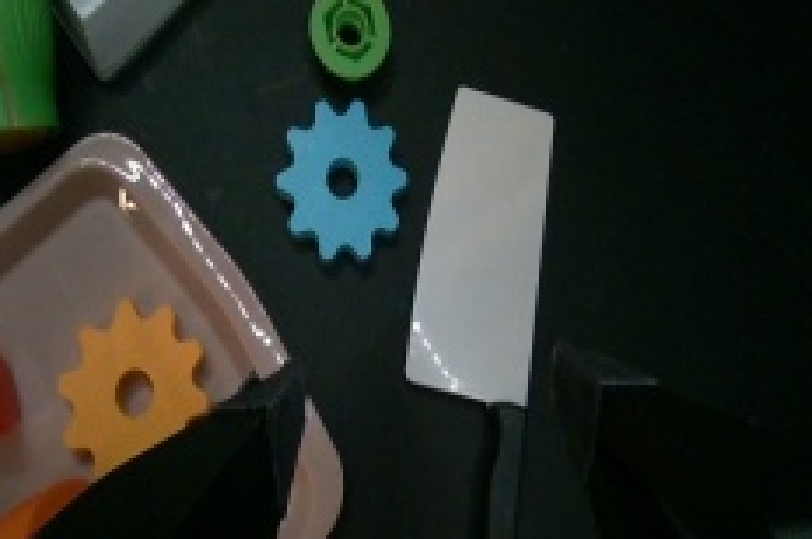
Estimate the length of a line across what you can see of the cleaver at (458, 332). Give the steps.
Real span ≈ 5.5 cm
Endpoints: (416, 328), (531, 340)
Span in pixels = √((531 − 416)² + (340 − 328)²) = 116 px
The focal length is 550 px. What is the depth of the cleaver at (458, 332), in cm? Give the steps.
Distance = focal length × real span ÷ span in pixels = 550 × 5.5 ÷ 116 = 26.1 cm
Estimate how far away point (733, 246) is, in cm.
28.4
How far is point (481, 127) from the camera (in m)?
0.276
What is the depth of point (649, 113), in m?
0.293
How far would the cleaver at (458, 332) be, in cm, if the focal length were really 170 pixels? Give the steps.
Distance = focal length × real span ÷ span in pixels = 170 × 5.5 ÷ 116 = 8.1 cm
